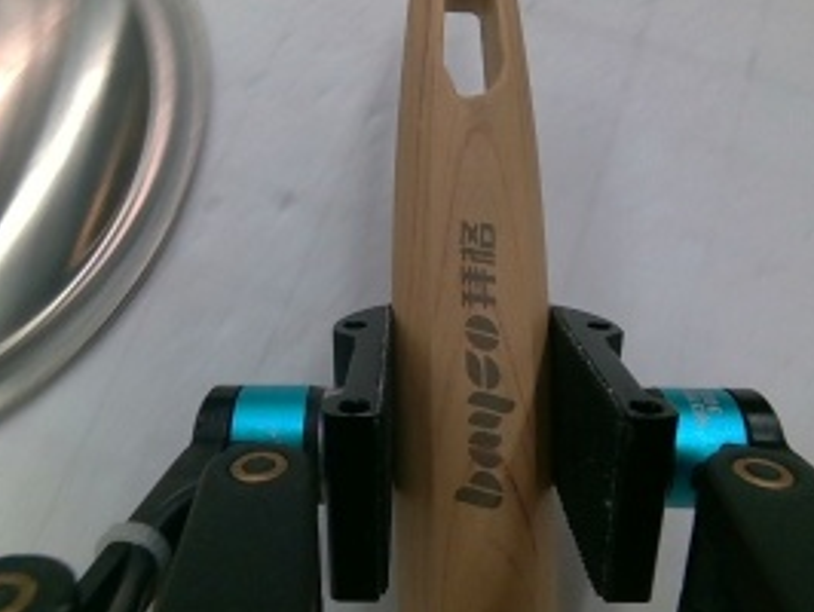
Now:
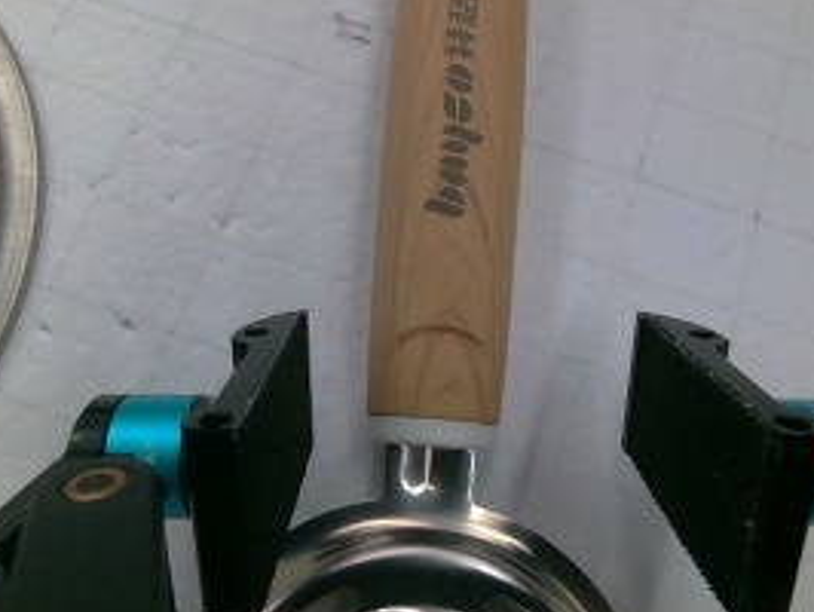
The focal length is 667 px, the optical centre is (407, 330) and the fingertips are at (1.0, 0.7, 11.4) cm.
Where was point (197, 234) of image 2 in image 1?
[345, 125]
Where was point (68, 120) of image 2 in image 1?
[228, 27]
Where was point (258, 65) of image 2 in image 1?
out of view
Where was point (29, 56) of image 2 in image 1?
out of view
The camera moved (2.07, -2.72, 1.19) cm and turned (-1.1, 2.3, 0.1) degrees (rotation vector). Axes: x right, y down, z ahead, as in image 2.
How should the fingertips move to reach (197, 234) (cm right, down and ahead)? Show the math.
Same point in image 1: (345, 125)
Lens distortion: small
With the camera's turn undone = (345, 125) rotated by (1.1, -2.3, -0.1) degrees = (317, 110)
Parallax in y = 110 - 234 = -124 px
Pixels from centre = 110 - 330 = -220 px
Depth = (focal length · move down - pixels from centre · move ahead) / parallax = (667 · (-2.72) - (-220) · 1.19) / (-124) = (-1814.24 - (-261.8)) / (-124) = -1552.44 / (-124) = 12.5 cm
Right of the camera = (x - centre x) · depth / focal length = (197 - 407) · 12.5 / 667 = -3.9 cm
Down from the camera = (y - centre y) · depth / focal length = (234 - 330) · 12.5 / 667 = -1.8 cm
From the fingertips = (right, down, depth) - fingertips = (-3.9, -1.8, 12.5) - (1.0, 0.7, 11.4) = (-4.9, -2.5, 1.1) cm
Between the fingers? no
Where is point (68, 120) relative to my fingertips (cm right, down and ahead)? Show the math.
Same point in image 1: (228, 27)
Lens distortion: small
With the camera's turn undone = (228, 27) rotated by (1.1, -2.3, -0.1) degrees = (197, 8)
Parallax in x = 197 - 68 = 129 px
Pixels from centre = 197 - 407 = -210 px
Depth = (focal length · move right - pixels from centre · move ahead) / parallax = (667 · 2.07 - (-210) · 1.19) / 129 = (1380.69 - (-249.9)) / 129 = 1630.59 / 129 = 12.6 cm
Right of the camera = (x - centre x) · depth / focal length = (68 - 407) · 12.6 / 667 = -6.4 cm
Down from the camera = (y - centre y) · depth / focal length = (120 - 330) · 12.6 / 667 = -4.0 cm
From the fingertips = (right, down, depth) - fingertips = (-6.4, -4.0, 12.6) - (1.0, 0.7, 11.4) = (-7.4, -4.7, 1.2) cm
Between the fingers? no
